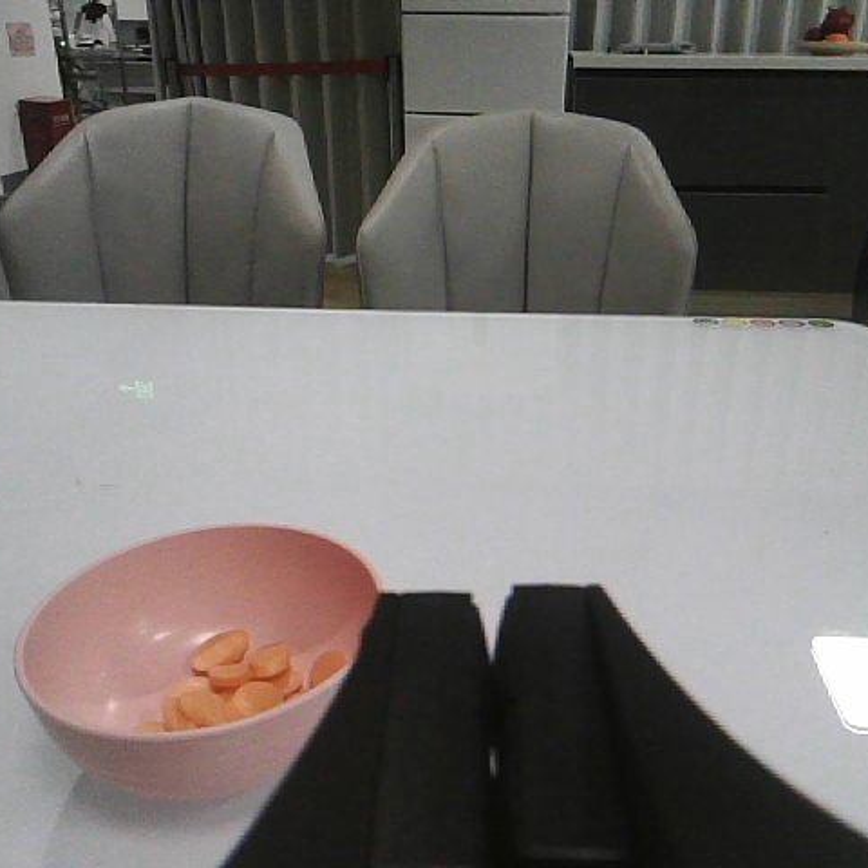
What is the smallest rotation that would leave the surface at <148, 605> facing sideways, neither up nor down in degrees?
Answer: About 20°.
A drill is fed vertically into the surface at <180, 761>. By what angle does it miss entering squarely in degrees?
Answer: About 75°.
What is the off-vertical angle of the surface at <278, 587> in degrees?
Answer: About 23°.
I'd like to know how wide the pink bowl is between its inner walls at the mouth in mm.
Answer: About 129 mm.
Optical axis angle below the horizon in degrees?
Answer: About 25°.
